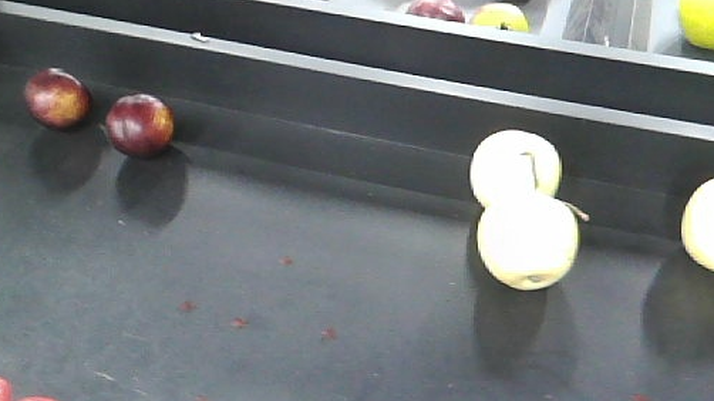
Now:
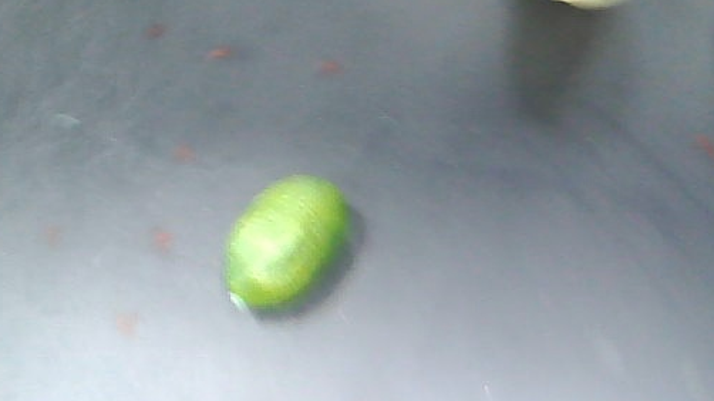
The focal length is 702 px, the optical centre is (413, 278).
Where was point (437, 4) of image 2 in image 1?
[415, 288]
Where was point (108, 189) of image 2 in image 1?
out of view
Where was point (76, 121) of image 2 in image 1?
[112, 378]
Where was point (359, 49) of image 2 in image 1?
[352, 321]
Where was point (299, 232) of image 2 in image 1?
out of view
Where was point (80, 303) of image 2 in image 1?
out of view
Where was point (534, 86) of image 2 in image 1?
[494, 350]
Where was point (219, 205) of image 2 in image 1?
out of view
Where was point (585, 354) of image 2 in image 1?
out of view
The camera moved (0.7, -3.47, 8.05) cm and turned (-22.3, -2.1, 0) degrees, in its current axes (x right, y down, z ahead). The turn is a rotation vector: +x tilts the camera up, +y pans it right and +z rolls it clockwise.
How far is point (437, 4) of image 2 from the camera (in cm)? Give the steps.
Match in image 1: (415, 288)
Lens distortion: small
With the camera's turn undone = (415, 288) rotated by (22.3, 2.1, 0) degrees = (442, 2)
Shift in x = 442 − 437 = 5 px, too small to triangulate
Estimated depth ≈ 48.8 cm
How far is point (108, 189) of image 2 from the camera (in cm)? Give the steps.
Match in image 1: out of view, so can't triangulate
Estimated depth ≈ 42.9 cm
